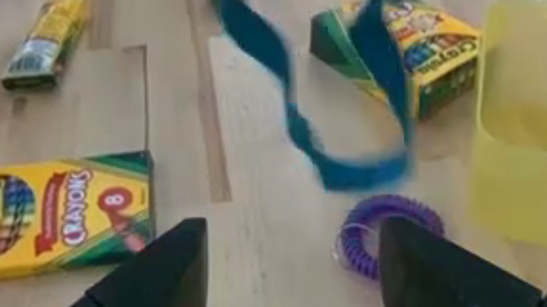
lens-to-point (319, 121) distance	38.0 cm
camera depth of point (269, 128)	37.6 cm
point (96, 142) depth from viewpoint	36.8 cm
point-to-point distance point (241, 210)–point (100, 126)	11.2 cm
